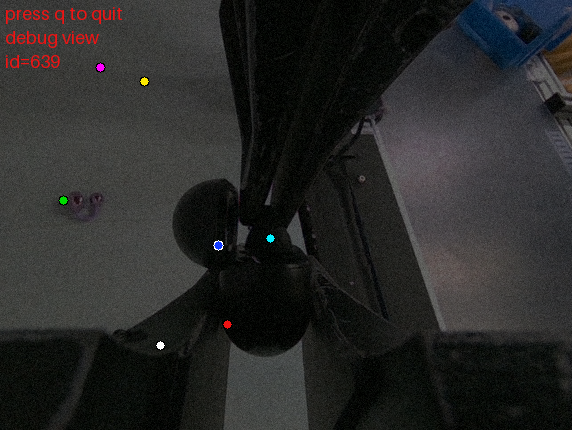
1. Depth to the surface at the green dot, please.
It's roughly 33.8 cm from the lens.
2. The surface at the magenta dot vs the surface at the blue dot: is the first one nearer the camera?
No
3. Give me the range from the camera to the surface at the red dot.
It's 9.5 cm away.
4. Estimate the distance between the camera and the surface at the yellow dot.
Estimated at 42.8 cm.
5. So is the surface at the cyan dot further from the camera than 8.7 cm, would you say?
Yes
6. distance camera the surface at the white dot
Its depth is about 6.9 cm.
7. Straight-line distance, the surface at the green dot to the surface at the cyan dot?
roughly 29.6 cm
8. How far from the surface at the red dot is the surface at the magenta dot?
It comes to 42.2 cm.
